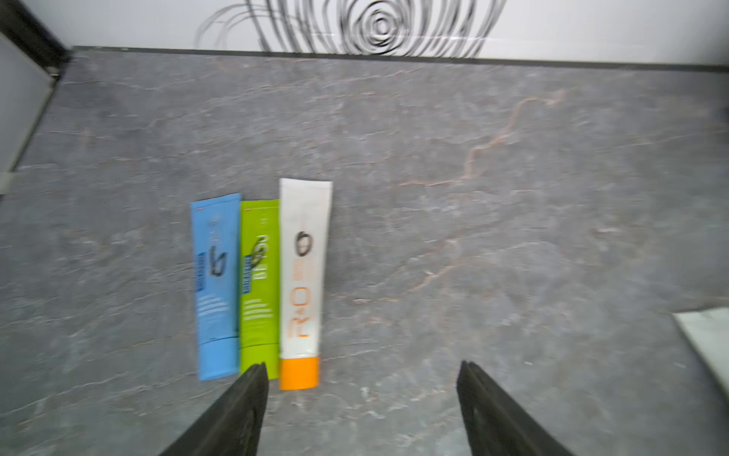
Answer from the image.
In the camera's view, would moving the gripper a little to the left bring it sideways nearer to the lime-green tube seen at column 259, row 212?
yes
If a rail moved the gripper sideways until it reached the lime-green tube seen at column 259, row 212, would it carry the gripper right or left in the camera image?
left
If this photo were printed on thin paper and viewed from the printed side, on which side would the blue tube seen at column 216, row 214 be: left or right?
left
